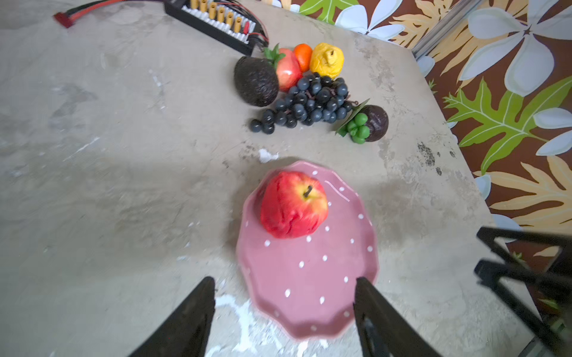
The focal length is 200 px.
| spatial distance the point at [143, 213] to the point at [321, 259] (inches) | 8.3 |
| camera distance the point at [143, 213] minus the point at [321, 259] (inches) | -2.0 |
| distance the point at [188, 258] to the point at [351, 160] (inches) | 11.2 |
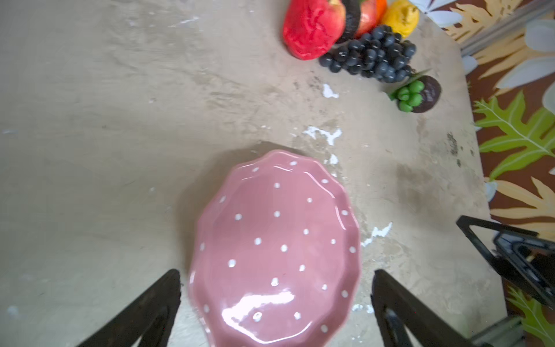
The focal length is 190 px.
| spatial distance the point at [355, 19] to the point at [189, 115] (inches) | 10.1 |
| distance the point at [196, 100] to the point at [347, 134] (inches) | 8.4 |
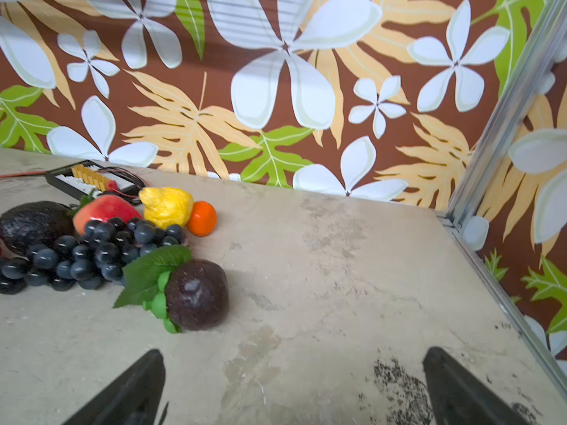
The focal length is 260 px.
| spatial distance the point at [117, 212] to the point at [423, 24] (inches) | 19.5 |
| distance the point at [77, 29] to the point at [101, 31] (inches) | 1.6 |
